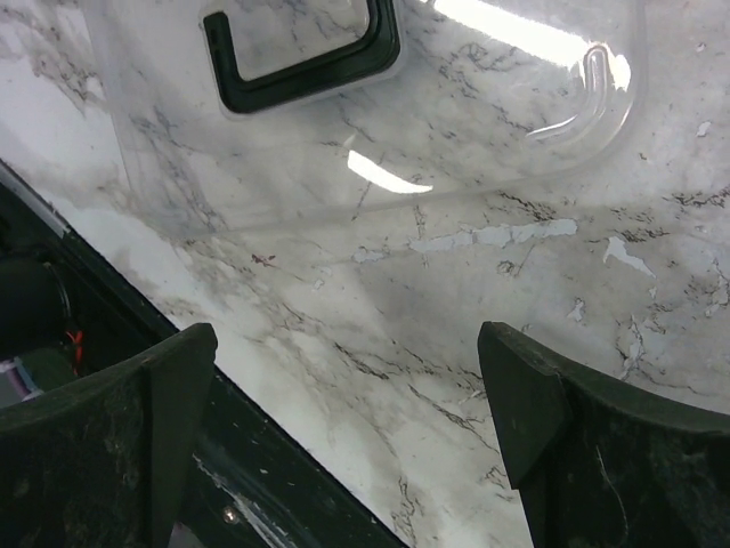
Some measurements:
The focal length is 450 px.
The camera is separated from the spot at (605,201) by 15 centimetres.
The camera is separated from the spot at (310,436) by 24 centimetres.
The camera is separated from the spot at (570,433) by 9 centimetres.
The camera is separated from the spot at (122,211) by 26 centimetres.
